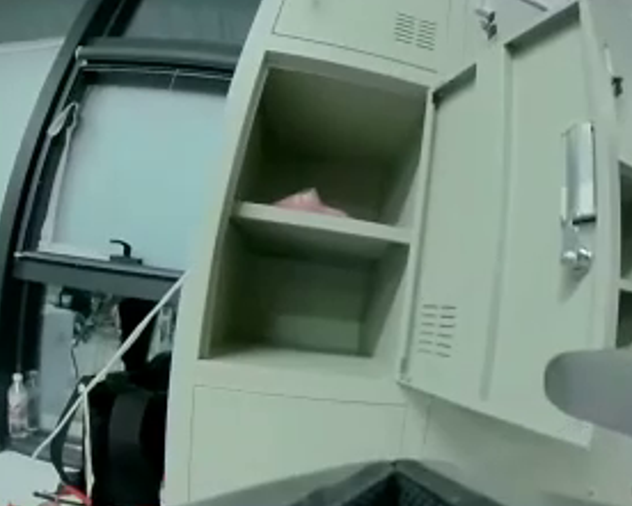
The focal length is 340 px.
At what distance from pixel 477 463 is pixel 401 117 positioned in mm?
557

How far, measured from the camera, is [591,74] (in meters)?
0.232

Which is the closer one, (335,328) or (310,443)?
(310,443)

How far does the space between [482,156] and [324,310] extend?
0.538 m

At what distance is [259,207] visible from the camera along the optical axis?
0.482 m

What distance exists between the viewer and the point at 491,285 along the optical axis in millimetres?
291

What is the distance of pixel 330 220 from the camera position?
0.484 metres

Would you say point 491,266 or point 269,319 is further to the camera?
point 269,319

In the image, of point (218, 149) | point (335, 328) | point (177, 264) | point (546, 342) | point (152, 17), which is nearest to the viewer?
point (546, 342)

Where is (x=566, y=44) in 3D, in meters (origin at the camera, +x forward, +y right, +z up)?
(0.264, 0.235, 0.219)

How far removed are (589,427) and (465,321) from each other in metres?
0.161

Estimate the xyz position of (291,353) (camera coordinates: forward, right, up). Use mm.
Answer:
(585, -45, -172)

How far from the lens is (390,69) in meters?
0.468

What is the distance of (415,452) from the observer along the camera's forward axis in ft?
1.237

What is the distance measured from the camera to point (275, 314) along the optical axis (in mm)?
792

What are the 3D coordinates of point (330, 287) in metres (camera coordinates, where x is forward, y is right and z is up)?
(0.807, 0.034, -0.080)

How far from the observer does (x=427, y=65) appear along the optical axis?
47.3cm

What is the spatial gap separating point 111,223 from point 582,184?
4.333ft

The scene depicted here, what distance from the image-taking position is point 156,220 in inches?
46.36

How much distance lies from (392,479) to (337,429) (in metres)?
0.319

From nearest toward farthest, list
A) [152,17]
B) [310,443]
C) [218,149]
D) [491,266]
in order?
[491,266], [310,443], [218,149], [152,17]

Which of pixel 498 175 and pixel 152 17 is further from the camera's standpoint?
pixel 152 17

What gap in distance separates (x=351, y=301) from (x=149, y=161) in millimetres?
899
